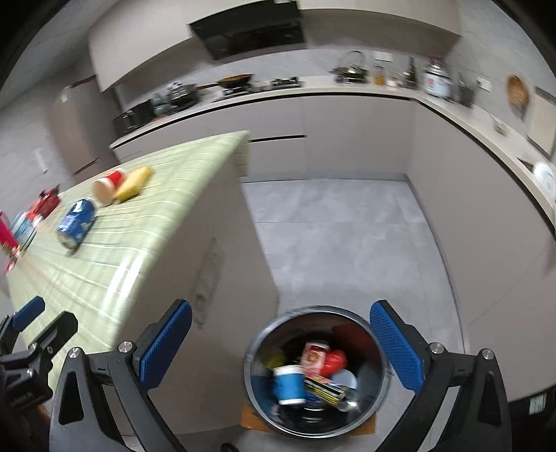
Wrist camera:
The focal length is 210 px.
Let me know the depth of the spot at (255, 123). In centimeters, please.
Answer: About 146.4 cm.
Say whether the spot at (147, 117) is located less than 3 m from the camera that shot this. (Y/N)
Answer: Y.
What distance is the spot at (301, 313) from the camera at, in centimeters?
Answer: About 35.1 cm.
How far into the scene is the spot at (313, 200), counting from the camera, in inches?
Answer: About 63.8 in.
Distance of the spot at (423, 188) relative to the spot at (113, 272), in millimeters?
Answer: About 1678 mm.
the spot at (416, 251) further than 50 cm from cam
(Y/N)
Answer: Y.
